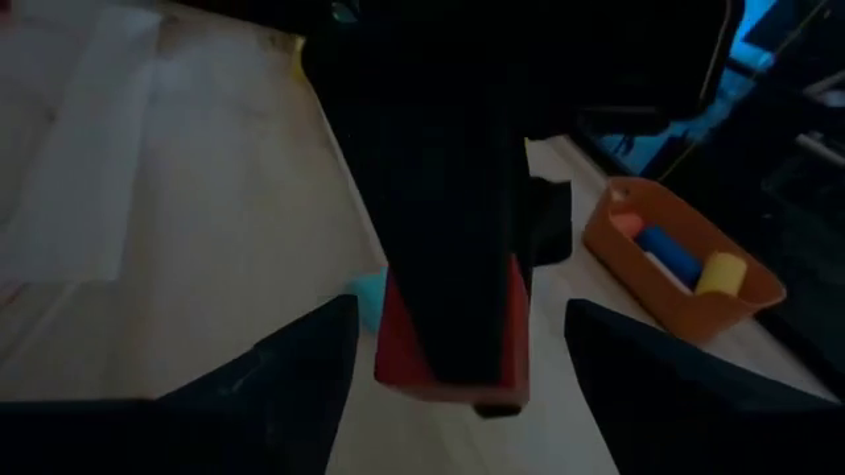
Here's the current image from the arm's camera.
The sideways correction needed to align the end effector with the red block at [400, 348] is 1.6 cm to the left.
